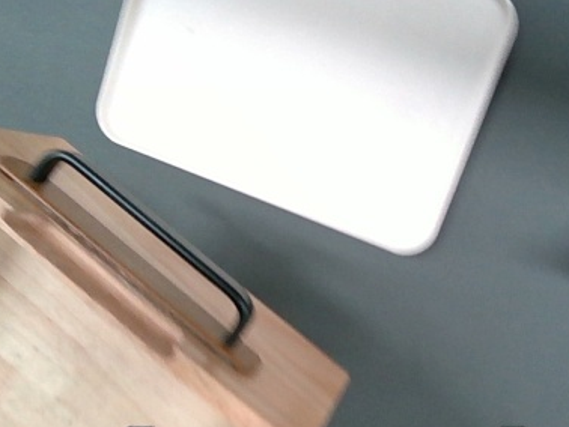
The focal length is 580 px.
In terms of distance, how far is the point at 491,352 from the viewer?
56.8cm

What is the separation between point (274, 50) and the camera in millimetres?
610

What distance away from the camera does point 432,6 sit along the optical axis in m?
0.566

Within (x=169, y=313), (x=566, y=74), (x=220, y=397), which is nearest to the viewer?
(x=220, y=397)

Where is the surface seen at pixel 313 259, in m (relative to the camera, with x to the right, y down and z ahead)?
(0.032, 0.049, 0.612)

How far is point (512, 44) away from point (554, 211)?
169mm

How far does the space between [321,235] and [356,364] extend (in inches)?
5.61

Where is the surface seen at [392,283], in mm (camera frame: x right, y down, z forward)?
(112, 73, 591)

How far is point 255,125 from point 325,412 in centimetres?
33.7

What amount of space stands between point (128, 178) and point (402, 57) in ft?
1.052

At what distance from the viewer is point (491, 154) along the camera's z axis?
55.8 cm

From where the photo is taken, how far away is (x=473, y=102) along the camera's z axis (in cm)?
56.0

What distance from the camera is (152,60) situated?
645mm

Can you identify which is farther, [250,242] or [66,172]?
[250,242]

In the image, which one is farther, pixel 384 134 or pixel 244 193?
pixel 244 193

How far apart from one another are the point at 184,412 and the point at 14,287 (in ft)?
0.545

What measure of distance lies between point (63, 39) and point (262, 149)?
253 mm

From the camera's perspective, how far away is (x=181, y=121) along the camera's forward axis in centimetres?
64.1

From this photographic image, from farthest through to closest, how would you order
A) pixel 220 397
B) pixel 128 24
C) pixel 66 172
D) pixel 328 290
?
pixel 128 24 > pixel 328 290 > pixel 66 172 > pixel 220 397

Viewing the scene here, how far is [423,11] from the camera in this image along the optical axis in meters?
0.569

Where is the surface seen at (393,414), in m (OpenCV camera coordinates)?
(0.116, 0.214, 0.599)

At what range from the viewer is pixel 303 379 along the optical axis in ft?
1.305

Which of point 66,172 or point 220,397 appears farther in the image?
point 66,172
